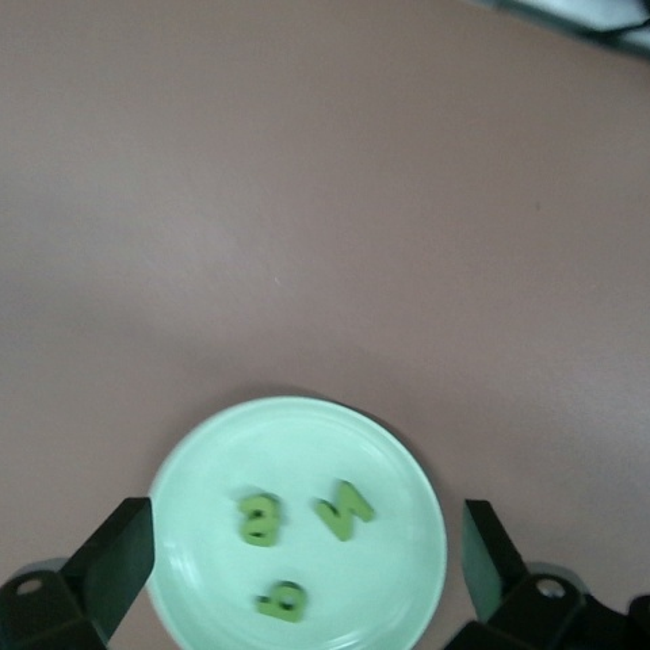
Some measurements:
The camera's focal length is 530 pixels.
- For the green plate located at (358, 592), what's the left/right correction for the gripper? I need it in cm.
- About 2.2 centimetres to the right.
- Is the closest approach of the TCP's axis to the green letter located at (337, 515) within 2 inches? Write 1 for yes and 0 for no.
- 0
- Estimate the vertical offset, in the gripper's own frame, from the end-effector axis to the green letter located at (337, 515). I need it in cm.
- Go 8.1 centimetres down.
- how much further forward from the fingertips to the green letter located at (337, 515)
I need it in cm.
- 18.8 centimetres ahead.
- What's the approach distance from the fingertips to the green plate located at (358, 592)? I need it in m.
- Approx. 0.185 metres.
